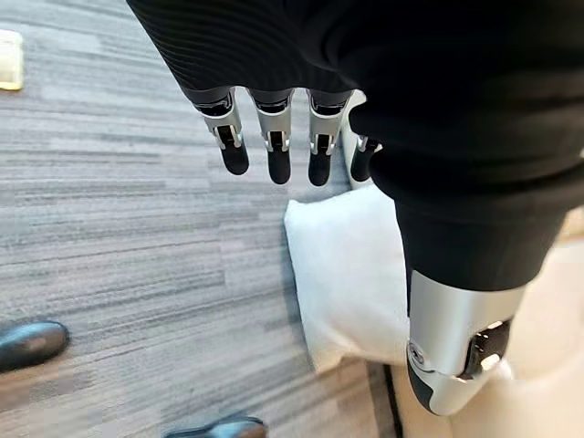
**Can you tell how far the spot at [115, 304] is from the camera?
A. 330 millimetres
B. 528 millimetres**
B.

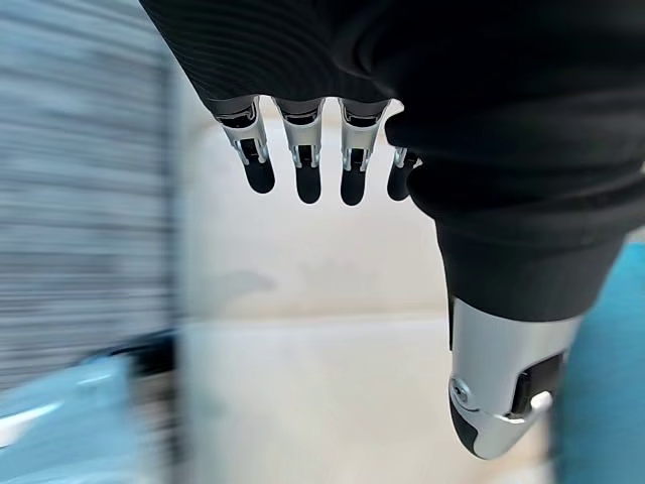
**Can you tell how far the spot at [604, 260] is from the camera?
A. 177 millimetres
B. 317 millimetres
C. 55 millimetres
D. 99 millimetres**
C.

